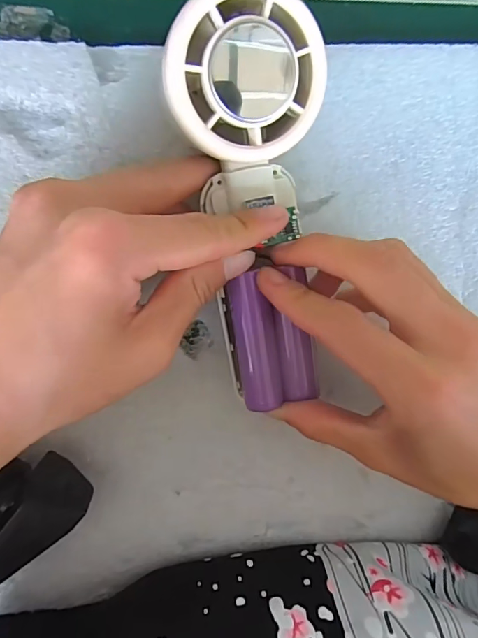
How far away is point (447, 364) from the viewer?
0.148 meters

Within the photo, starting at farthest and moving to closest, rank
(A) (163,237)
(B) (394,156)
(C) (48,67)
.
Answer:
(B) (394,156) > (C) (48,67) > (A) (163,237)

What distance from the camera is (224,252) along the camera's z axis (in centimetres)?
16.1

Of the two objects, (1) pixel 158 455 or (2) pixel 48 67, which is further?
(1) pixel 158 455

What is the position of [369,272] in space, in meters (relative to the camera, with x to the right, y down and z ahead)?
(0.048, -0.017, 0.162)

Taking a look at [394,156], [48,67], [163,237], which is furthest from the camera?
[394,156]

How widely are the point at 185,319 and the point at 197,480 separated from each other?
0.340 feet

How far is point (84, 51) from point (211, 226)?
0.106 metres

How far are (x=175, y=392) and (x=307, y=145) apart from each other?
0.452 ft

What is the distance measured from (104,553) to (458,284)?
0.233 meters

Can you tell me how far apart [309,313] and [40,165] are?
13.8 cm

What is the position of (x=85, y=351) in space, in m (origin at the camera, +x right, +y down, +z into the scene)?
(-0.048, 0.010, 0.137)

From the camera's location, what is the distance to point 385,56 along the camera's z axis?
203 mm

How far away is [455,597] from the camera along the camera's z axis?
8.90 inches

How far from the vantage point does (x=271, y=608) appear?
195 millimetres

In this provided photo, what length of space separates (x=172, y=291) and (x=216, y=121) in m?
0.061

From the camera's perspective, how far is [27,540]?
0.193 m

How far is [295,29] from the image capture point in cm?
14.6

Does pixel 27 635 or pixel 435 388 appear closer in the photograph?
pixel 435 388

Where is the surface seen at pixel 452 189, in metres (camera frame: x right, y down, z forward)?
(0.108, -0.066, 0.221)

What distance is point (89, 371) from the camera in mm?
142

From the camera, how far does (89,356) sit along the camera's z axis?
138 mm
